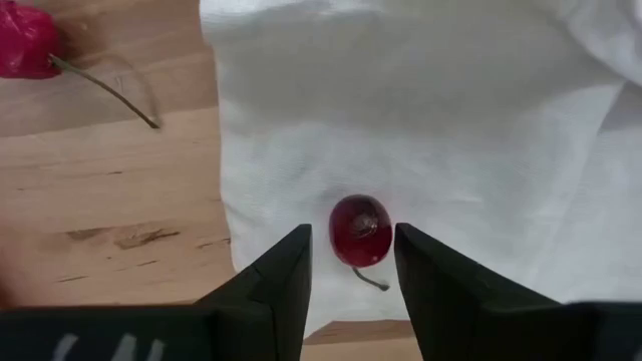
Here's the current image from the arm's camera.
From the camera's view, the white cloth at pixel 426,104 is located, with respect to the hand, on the right.
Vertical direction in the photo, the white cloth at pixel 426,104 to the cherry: down.
